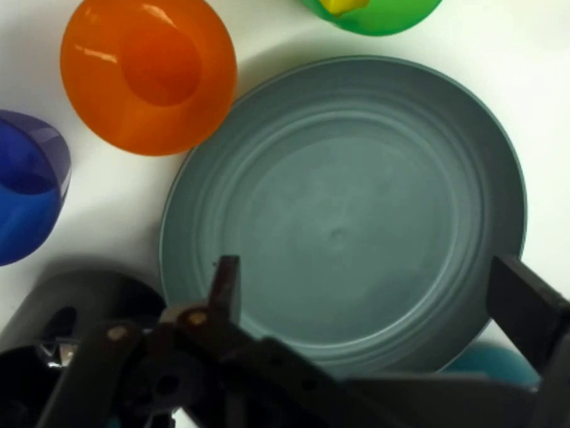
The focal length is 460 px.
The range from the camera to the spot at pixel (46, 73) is 27 cm.
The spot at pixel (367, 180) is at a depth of 33 cm.
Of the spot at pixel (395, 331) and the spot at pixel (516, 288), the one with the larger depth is the spot at pixel (395, 331).
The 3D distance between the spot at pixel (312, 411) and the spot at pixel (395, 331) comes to 31 cm.
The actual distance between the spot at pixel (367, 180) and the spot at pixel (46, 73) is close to 22 cm.
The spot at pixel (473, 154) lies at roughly 33 cm from the camera.
